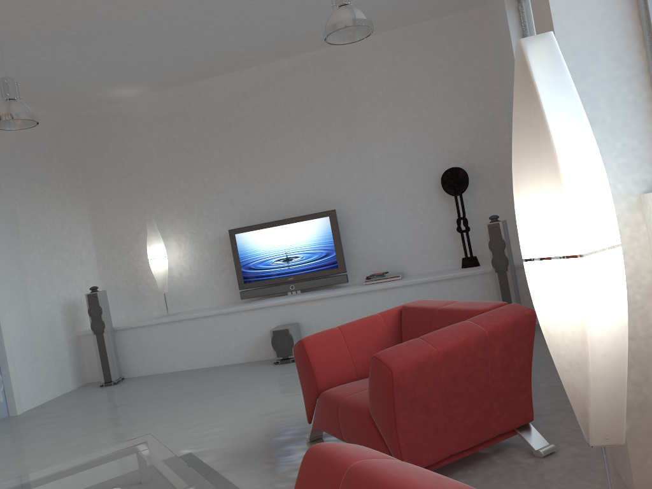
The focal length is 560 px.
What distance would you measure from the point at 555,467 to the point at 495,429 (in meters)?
0.31

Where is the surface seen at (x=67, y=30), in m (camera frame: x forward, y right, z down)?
(5.06, -2.32, -1.92)

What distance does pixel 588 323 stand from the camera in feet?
5.82

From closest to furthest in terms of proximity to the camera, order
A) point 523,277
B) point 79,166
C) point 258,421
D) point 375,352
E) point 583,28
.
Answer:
point 583,28 < point 375,352 < point 258,421 < point 523,277 < point 79,166

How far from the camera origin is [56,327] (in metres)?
6.72

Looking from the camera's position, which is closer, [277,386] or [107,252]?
[277,386]

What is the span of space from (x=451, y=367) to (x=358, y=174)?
4.34 m

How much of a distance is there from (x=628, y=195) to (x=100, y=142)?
22.6 feet

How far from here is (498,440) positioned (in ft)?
9.22

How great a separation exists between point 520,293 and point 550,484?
3.51 metres

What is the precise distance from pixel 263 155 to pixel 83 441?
385 cm

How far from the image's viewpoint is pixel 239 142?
7.09 m

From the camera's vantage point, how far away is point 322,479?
4.74ft

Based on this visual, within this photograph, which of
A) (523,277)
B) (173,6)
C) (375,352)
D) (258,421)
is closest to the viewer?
(375,352)

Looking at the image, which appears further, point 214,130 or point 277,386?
point 214,130

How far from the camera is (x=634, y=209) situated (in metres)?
2.17

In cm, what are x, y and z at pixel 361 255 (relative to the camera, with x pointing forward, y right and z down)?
(680, 43, 13)

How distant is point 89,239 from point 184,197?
4.85 feet

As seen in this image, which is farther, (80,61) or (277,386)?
(80,61)

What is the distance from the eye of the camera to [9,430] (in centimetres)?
531

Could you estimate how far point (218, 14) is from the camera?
5314mm

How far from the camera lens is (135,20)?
5107 mm

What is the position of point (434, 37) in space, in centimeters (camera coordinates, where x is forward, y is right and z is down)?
(647, 124, -237)
